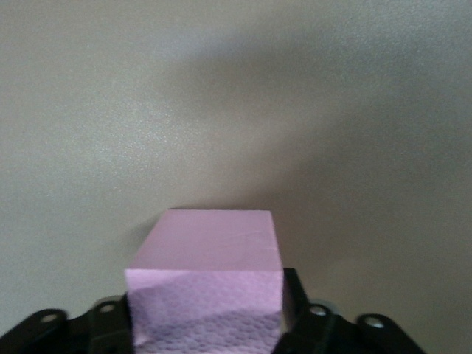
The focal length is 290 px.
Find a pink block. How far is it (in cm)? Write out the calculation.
Position in the image: (205, 274)
Endpoints: (127, 281), (282, 281)
Span in pixels = 282 - 127 = 155 px
Physical span ≈ 5.9 cm
Depth = focal length * physical span / span in pixels = 290 * 5.9 / 155 = 11.0 cm
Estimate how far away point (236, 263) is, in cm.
11.1
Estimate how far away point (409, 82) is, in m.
0.14
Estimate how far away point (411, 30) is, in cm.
13.8
